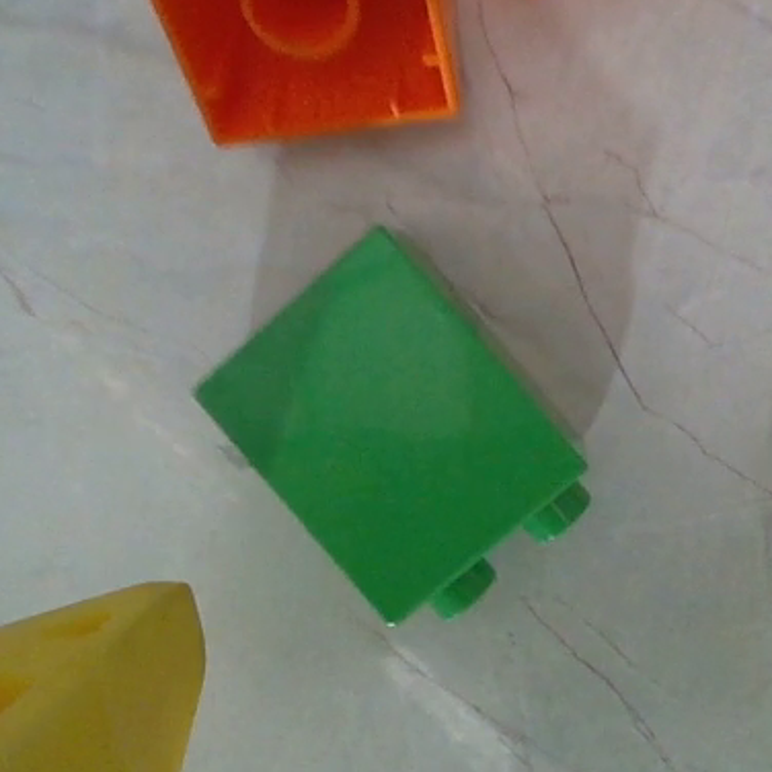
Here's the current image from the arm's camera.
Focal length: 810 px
| the two-stud green brick at [395, 430] width, estimated (millimetres) | 38 |
| the two-stud green brick at [395, 430] z distance from camera (millimetres) | 96 |
